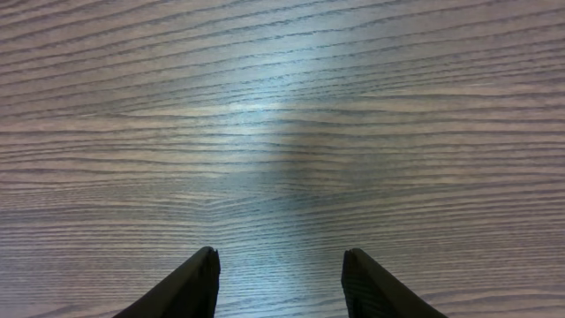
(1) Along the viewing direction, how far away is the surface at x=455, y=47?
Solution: 198 mm
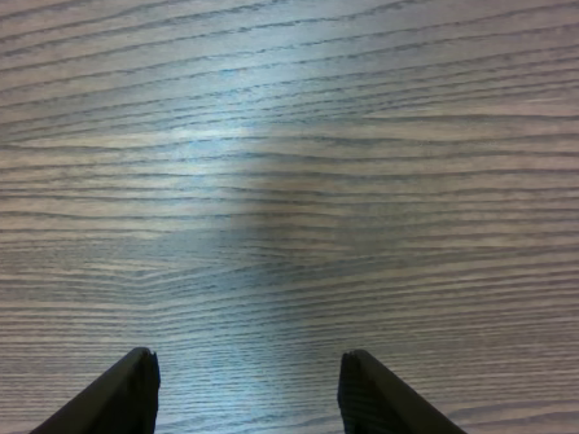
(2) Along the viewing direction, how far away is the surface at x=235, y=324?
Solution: 229 mm
